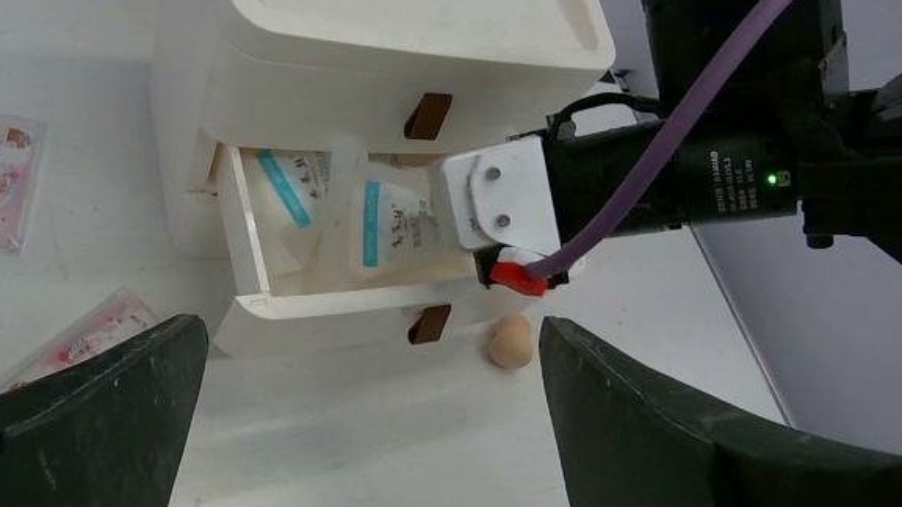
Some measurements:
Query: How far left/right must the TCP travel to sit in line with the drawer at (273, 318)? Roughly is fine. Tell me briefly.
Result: Estimate: 62 millimeters to the left.
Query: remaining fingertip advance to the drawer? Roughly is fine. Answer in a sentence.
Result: The drawer is 112 millimeters ahead.
